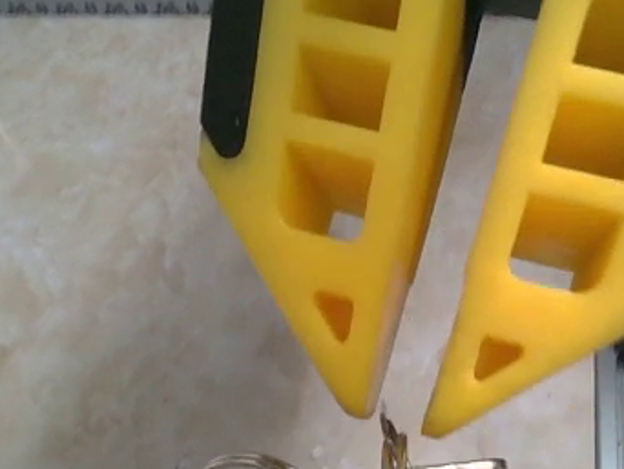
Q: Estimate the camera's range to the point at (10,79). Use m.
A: 0.684 m
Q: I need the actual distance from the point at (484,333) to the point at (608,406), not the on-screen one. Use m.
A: 0.326 m
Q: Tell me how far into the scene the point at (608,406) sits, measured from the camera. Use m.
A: 0.364 m
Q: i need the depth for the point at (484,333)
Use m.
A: 0.080 m
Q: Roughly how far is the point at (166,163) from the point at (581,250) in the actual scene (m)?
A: 0.503 m
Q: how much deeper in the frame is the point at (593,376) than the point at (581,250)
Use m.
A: 0.290 m
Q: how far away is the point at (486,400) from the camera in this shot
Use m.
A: 0.082 m
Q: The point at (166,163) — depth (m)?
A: 0.566 m
